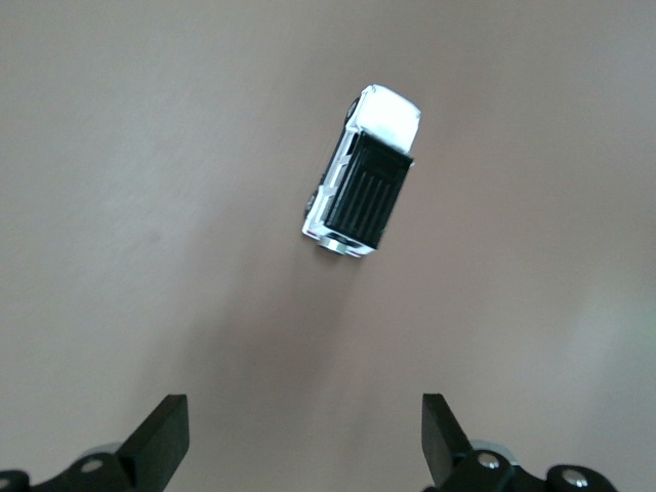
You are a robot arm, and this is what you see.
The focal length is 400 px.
Point (180, 36) and point (85, 467) differ in depth, and the closer of them is point (85, 467).
In this image, the depth of point (495, 207) is roughly 13 inches.
Measured from the camera, point (213, 79) is 11 inches away.
The range from the camera to point (614, 218) is 15 inches.
The distance from the camera to point (203, 239) is 11 inches.
Point (367, 308) lies at roughly 12 inches from the camera.
